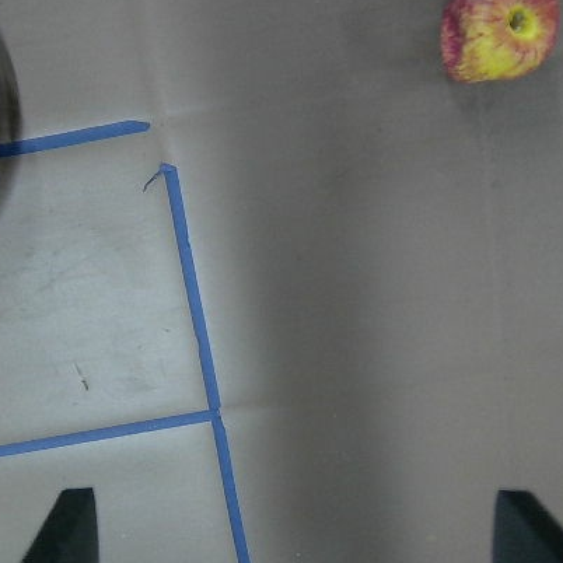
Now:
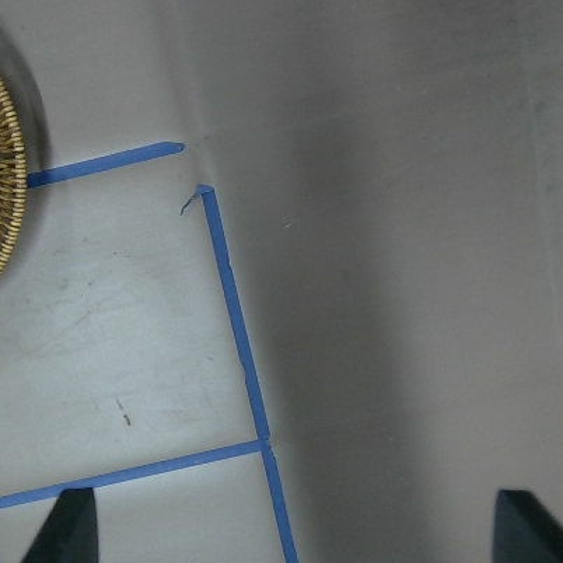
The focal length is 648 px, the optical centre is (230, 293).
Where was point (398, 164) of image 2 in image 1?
[353, 153]
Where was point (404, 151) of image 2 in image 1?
[358, 142]
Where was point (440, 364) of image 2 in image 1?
[385, 346]
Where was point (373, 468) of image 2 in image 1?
[317, 442]
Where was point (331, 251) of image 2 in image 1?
[285, 233]
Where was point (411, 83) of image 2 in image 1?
[368, 76]
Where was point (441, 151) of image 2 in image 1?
[394, 144]
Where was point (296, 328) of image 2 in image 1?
[249, 305]
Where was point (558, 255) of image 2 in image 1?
[500, 248]
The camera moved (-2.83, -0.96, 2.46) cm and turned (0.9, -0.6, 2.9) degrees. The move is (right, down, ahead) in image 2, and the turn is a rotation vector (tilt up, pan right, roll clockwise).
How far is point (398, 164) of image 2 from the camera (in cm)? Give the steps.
Match in image 1: (353, 153)
Lens distortion: small
Corrected for the turn = (353, 153) rotated by (-0.9, 0.6, -2.9) degrees = (353, 157)
Disparity in x = 353 - 398 = -45 px
Pixels from centre = 353 - 230 = 123 px
Depth = (focal length * move right - pixels from centre * move ahead) / disparity = (648 * (-2.83) - 123 * 2.46) / (-45) = (-1833.84 - 302.58) / (-45) = -2136.42 / (-45) = 47.5 cm
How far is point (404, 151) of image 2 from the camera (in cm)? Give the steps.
Match in image 1: (358, 142)
Lens distortion: small
Corrected for the turn = (358, 142) rotated by (-0.9, 0.6, -2.9) degrees = (357, 146)
Disparity in x = 357 - 404 = -47 px
Pixels from centre = 357 - 230 = 127 px
Depth = (focal length * move right - pixels from centre * move ahead) / disparity = (648 * (-2.83) - 127 * 2.46) / (-47) = (-1833.84 - 312.42) / (-47) = -2146.26 / (-47) = 45.7 cm
